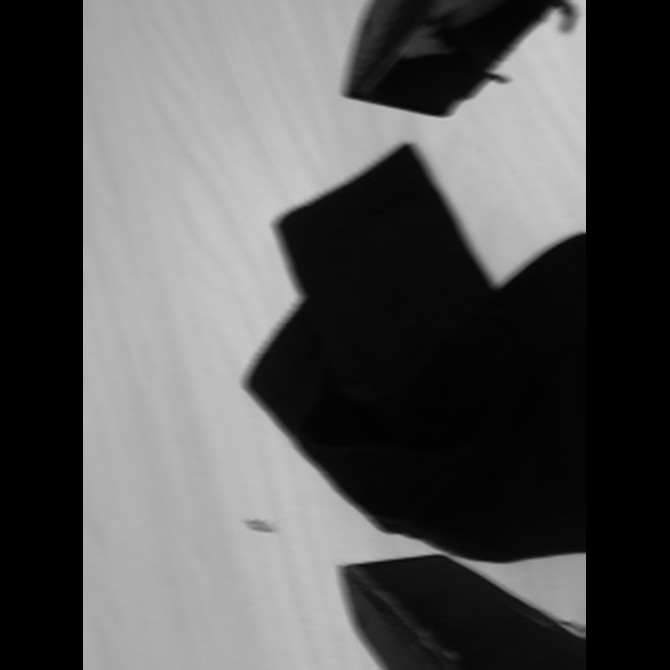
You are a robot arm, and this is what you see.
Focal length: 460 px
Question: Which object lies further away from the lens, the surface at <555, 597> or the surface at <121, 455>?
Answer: the surface at <121, 455>

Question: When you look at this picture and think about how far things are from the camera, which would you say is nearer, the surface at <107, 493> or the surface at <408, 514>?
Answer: the surface at <408, 514>

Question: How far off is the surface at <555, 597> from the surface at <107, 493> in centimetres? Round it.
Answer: 23 cm

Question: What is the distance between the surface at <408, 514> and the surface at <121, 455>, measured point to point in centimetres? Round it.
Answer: 17 cm

